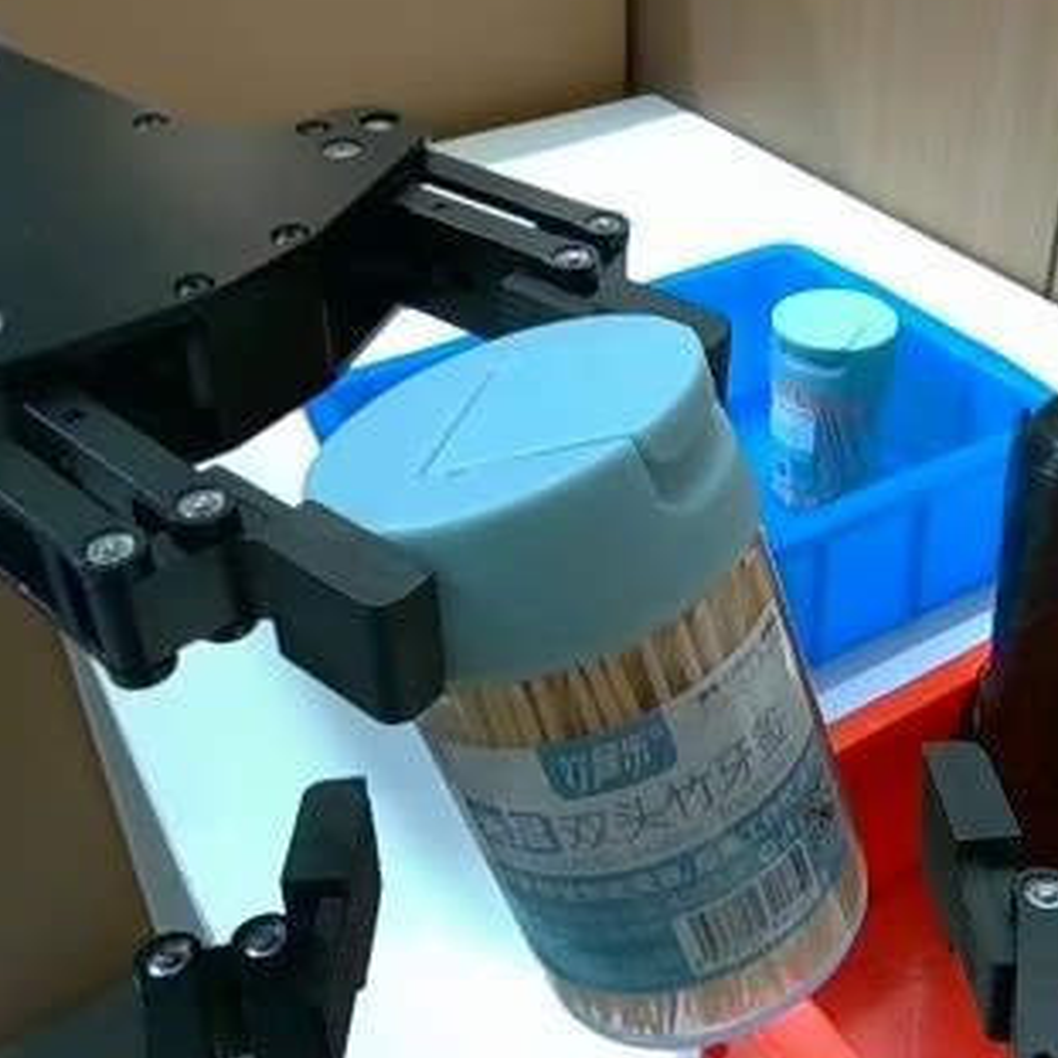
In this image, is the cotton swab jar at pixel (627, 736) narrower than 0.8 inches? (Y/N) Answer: N
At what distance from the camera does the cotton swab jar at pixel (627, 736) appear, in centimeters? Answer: Roughly 14.5 centimeters from the viewpoint.
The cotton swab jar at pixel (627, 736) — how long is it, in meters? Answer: I'd put the cotton swab jar at pixel (627, 736) at 0.089 meters.
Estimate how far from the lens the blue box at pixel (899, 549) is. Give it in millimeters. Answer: 466 millimeters.
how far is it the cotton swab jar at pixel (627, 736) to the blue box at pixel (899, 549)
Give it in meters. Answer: It comes to 0.337 meters.
